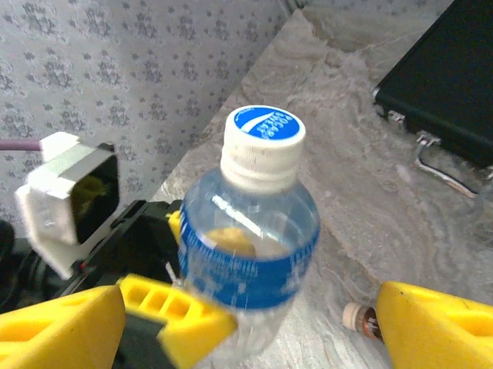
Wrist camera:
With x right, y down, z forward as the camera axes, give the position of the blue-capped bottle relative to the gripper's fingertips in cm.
(0.0, -2.0, 3.2)
